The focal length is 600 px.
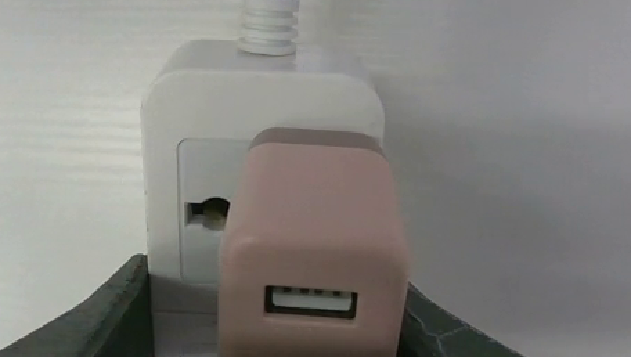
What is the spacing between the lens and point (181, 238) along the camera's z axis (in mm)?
129

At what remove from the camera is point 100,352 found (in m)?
0.083

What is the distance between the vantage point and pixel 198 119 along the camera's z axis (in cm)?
12.1

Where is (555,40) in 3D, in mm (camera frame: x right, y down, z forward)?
(64, -37, 168)

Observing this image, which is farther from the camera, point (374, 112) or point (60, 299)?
point (60, 299)

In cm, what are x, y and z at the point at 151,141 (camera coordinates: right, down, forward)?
(-3.4, -0.8, 12.2)

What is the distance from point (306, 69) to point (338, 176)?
27mm

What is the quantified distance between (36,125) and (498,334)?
6.51 inches

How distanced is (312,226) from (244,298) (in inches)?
0.64

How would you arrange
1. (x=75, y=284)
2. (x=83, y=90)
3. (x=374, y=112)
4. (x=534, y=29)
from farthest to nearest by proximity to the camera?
1. (x=75, y=284)
2. (x=83, y=90)
3. (x=534, y=29)
4. (x=374, y=112)

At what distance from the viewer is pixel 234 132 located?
0.402 ft

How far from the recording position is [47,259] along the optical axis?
0.680 feet

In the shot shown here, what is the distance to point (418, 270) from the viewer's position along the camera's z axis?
19.1 cm

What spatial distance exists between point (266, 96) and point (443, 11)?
72 millimetres

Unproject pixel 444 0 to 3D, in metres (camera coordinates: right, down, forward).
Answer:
(0.035, -0.049, 0.169)

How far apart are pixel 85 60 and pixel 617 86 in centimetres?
15.6

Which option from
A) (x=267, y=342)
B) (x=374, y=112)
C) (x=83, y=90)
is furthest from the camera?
(x=83, y=90)

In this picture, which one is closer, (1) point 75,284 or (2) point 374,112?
(2) point 374,112

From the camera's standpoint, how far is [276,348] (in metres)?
0.099

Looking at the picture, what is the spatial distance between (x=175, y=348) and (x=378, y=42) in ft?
0.329

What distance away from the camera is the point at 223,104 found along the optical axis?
0.121m

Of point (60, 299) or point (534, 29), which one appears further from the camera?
point (60, 299)

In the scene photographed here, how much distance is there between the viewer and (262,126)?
12.3 centimetres
